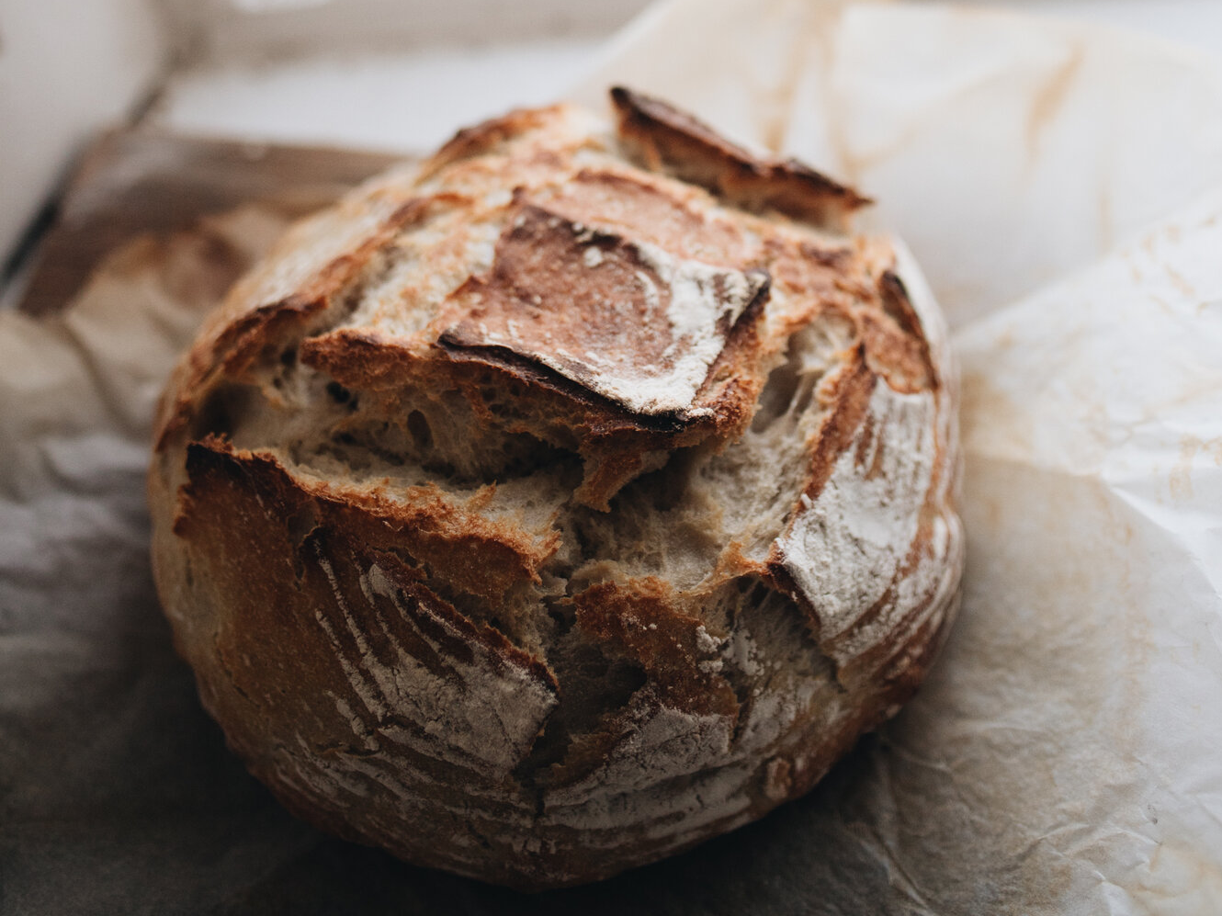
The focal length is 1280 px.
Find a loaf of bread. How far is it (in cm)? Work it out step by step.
Pixel: (562, 497)
Edges: (193, 662), (937, 322)
Size in the image = √((937 − 193)² + (662 − 322)²) = 818 px
Physical size ≈ 21.0 cm
Depth = focal length × physical size / size in the image = 1280 × 21.0 / 818 = 32.9 cm
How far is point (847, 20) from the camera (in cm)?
45.3
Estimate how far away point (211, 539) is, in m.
0.333
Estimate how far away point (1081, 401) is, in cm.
37.4
